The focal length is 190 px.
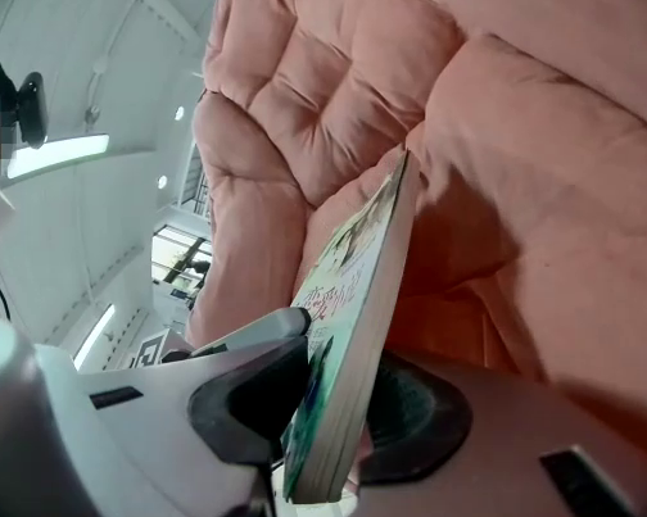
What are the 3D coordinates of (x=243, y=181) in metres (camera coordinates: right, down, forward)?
(-0.165, -0.155, 0.363)

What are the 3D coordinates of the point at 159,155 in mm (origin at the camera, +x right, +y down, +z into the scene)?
(-2788, -1676, 2463)

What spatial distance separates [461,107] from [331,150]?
7.89 inches

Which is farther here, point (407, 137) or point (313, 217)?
point (313, 217)

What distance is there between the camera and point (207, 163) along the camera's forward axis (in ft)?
1.272

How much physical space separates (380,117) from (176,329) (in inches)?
203.02

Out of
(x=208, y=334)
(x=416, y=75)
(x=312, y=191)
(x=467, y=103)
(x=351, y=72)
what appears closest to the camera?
(x=467, y=103)

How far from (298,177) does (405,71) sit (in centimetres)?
25.2

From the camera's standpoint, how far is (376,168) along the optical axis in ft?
0.791

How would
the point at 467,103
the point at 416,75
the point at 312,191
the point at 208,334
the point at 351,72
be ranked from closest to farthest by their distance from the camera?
the point at 467,103 → the point at 416,75 → the point at 351,72 → the point at 208,334 → the point at 312,191

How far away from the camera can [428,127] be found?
0.161 metres

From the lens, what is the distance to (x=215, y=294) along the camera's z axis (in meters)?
0.283

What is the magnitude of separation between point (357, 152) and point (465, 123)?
16.2 centimetres

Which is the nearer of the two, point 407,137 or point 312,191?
point 407,137

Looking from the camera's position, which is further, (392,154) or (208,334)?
(208,334)

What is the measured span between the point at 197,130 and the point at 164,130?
338.2cm

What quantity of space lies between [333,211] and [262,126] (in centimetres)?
26.0

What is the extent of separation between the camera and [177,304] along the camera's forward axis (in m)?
4.177

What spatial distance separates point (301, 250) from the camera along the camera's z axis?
32.5 cm

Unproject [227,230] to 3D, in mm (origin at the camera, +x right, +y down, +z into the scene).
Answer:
(-169, -48, 322)

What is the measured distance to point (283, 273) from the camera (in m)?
0.301

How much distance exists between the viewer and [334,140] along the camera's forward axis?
27.1 cm

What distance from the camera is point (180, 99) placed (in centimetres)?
216.1
